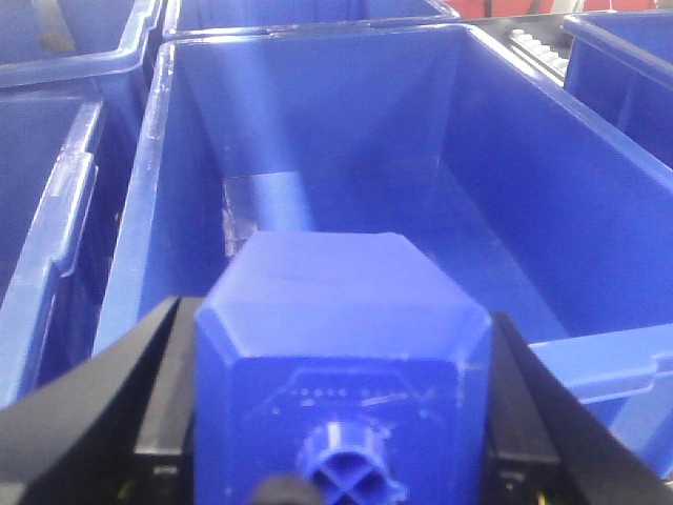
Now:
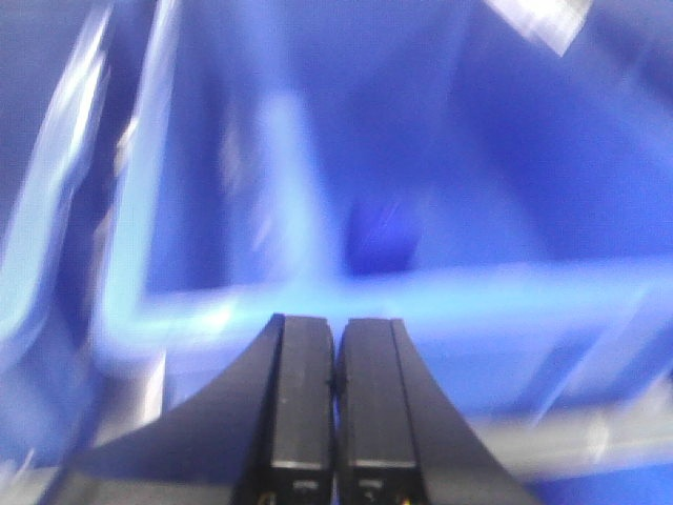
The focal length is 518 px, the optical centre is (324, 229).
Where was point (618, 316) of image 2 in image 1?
[641, 383]
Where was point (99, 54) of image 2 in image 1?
[89, 147]
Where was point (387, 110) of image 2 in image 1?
[382, 177]
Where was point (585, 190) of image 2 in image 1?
[589, 244]
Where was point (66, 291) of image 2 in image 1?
hidden
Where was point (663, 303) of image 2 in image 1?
out of view
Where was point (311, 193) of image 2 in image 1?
hidden
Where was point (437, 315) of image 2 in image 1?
hidden
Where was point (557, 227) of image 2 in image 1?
[567, 283]
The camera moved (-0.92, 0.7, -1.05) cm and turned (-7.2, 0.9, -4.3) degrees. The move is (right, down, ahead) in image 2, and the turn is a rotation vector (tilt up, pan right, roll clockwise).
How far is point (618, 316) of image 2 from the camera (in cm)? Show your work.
Same point in image 1: (641, 383)
Lens distortion: small
With the camera's turn undone = (641, 383) rotated by (7.2, -0.9, 4.3) degrees = (611, 335)
Shift in y = 335 - 316 = 19 px
Pixels from centre = 335 - 229 = 106 px
Depth = (focal length * move down - pixels from centre * move ahead) / shift = (518 * 0.7 - 106 * (-1.05)) / 19 = (362.6 - (-111.3)) / 19 = 473.9 / 19 = 24.9 cm
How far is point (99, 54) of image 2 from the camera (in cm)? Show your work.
Same point in image 1: (89, 147)
Lens distortion: small
With the camera's turn undone = (89, 147) rotated by (7.2, -0.9, 4.3) degrees = (81, 59)
Shift in x = 81 - 99 = -18 px
Pixels from centre = 81 - 324 = -243 px
Depth = (focal length * move right - pixels from centre * move ahead) / shift = (518 * (-0.92) - (-243) * (-1.05)) / (-18) = (-476.56 - 255.15) / (-18) = -731.71 / (-18) = 40.7 cm
